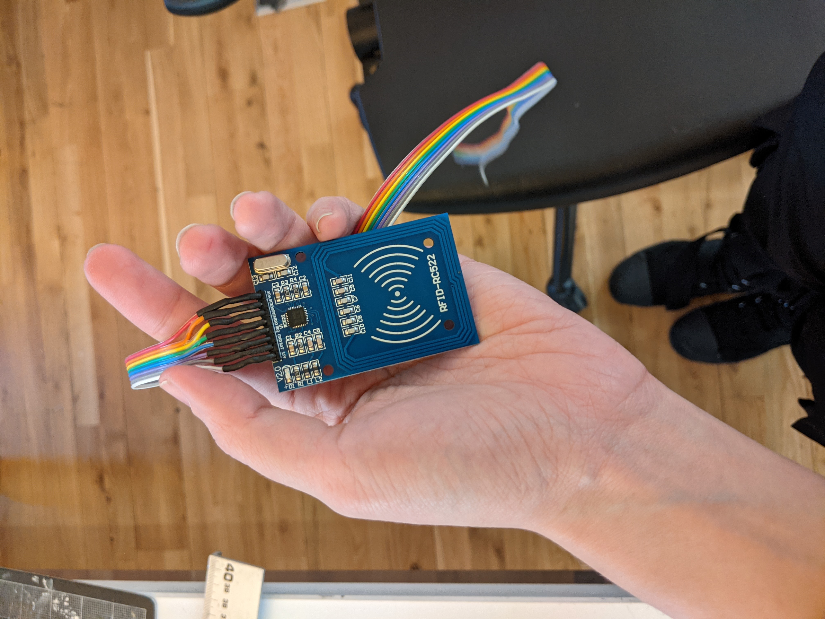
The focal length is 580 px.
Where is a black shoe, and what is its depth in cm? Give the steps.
Position in the image: (677, 272)
Edge pixels: (610, 286), (732, 262)
Size in the image = √((732 - 610)² + (286 - 262)²) = 124 px
True size ≈ 18.3 cm
Depth = focal length × true size / size in the image = 580 × 18.3 / 124 = 85.6 cm
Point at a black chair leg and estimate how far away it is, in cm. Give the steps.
Position in the image: (564, 262)
Edge pixels: (562, 206), (568, 308)
Size in the image = √((568 - 562)² + (308 - 206)²) = 102 px
True size ≈ 14.5 cm
Depth = focal length × true size / size in the image = 580 × 14.5 / 102 = 82.5 cm
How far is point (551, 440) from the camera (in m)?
0.446
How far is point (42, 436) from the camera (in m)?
1.055
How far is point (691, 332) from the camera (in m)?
0.864
